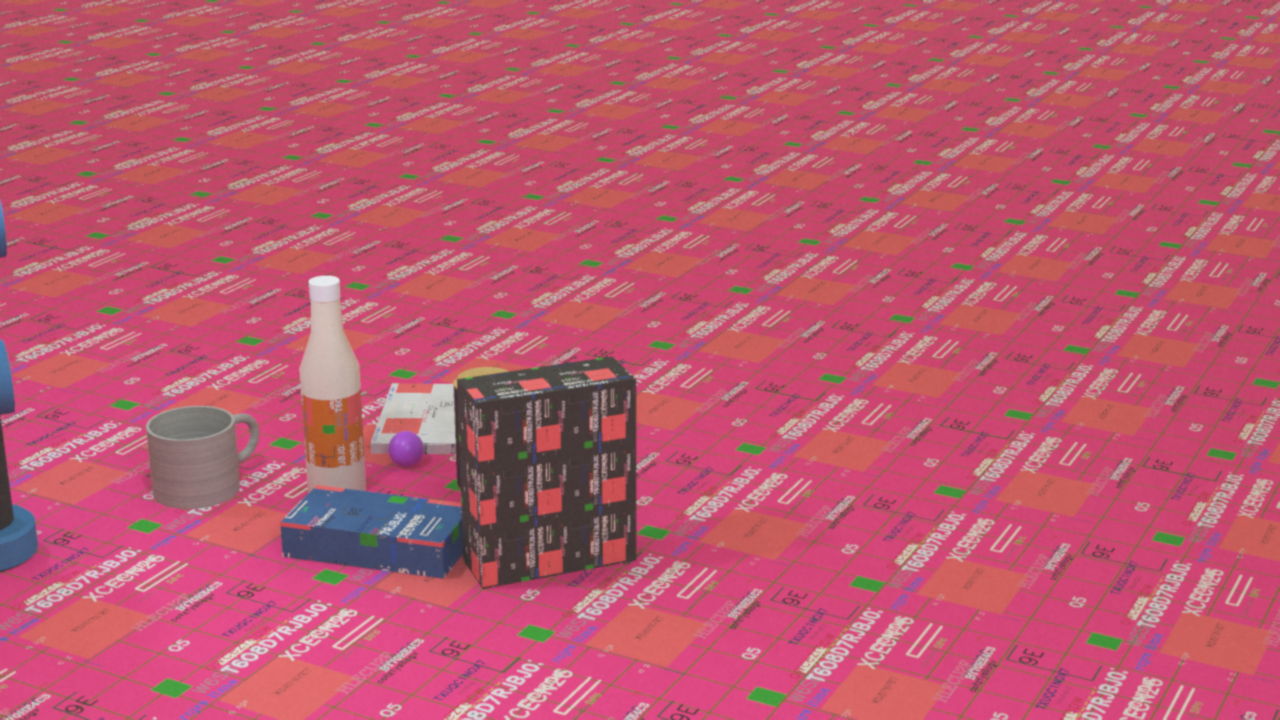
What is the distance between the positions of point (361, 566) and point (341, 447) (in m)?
0.160

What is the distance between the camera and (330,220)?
114.60 inches

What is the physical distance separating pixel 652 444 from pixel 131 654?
64.6cm

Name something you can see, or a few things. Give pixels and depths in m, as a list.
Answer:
- box (547, 470): 1.847 m
- mug (196, 455): 2.004 m

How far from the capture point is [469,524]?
1878mm

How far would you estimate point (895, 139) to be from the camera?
3.322 m

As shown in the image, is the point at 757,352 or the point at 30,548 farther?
the point at 757,352

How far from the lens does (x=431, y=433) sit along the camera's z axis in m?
2.170

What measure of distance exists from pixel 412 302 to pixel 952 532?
89.7cm

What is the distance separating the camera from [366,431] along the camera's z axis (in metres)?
2.205

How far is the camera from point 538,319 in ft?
8.305

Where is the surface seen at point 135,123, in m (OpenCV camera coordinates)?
(-0.866, -0.406, 3.412)

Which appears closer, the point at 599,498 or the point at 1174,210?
the point at 599,498

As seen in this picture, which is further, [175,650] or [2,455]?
[2,455]

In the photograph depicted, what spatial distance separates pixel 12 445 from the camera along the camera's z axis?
7.118 feet

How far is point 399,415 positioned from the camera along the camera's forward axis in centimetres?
221.6

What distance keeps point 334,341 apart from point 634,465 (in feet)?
1.113

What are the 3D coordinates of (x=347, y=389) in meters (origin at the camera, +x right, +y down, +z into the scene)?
(-0.294, 0.030, 1.999)
